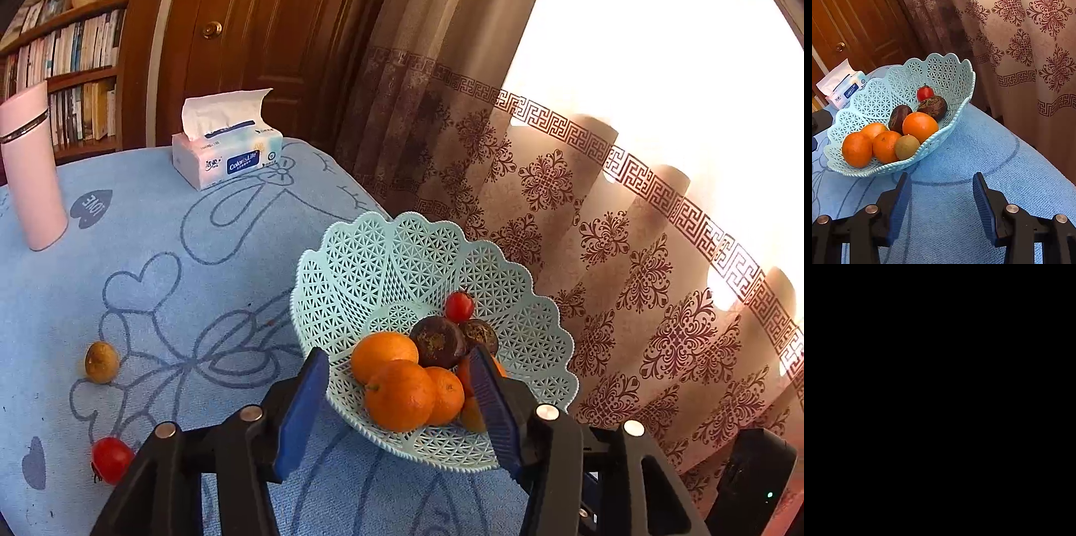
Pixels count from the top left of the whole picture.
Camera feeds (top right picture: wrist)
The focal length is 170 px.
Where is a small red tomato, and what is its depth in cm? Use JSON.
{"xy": [925, 93], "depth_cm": 23.5}
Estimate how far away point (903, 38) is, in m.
1.122
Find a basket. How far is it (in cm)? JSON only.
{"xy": [942, 75], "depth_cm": 24.3}
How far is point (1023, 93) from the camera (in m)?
0.624
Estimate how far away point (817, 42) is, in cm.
91.5
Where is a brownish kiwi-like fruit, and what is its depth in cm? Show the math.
Location: (907, 147)
Endpoints: (895, 153), (918, 140)
Apparent span = √((918 - 895)² + (153 - 140)²) = 26 px
Actual span ≈ 2.7 cm
Depth = focal length × actual span / apparent span = 170 × 2.7 / 26 = 17.7 cm
